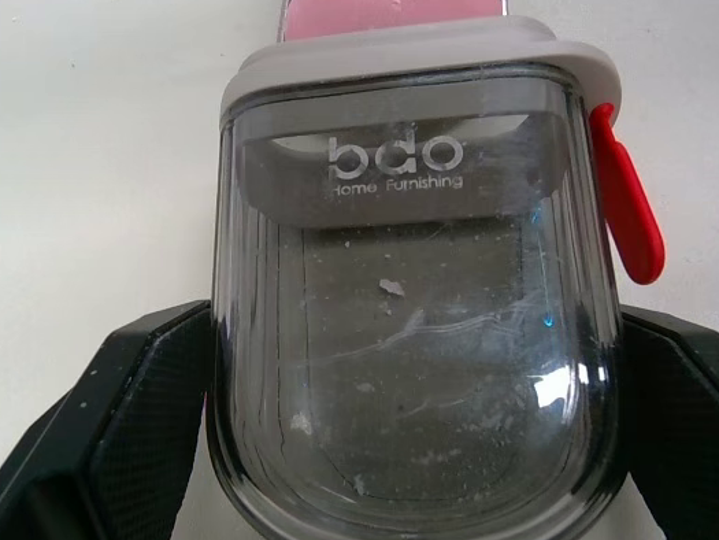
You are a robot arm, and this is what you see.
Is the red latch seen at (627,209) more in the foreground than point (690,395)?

No.

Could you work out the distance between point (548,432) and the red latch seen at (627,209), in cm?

4.4 centimetres.

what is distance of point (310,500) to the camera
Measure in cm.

7.8 centimetres.

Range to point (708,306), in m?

0.106 metres.

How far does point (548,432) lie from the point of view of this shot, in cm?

7.7 centimetres.

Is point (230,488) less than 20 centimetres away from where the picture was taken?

Yes.

